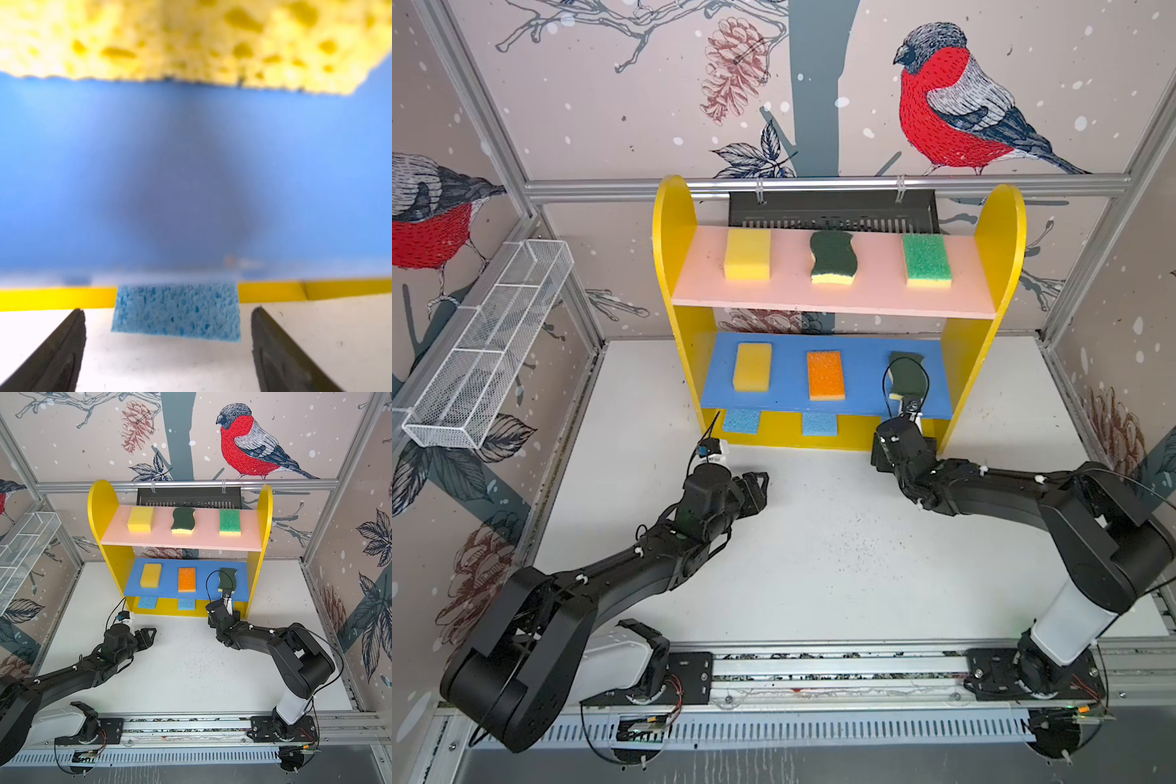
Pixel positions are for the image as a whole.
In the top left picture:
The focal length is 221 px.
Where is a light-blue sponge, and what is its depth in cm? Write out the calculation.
Location: (177, 319)
Edge pixels: (115, 302), (239, 312)
Span in pixels = √((239 - 115)² + (312 - 302)²) = 124 px
True span ≈ 7.4 cm
Distance from the camera = focal length × true span / span in pixels = 221 × 7.4 / 124 = 13.2 cm
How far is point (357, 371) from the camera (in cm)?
13.8
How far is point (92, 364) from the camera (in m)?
0.142
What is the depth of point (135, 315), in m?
0.130
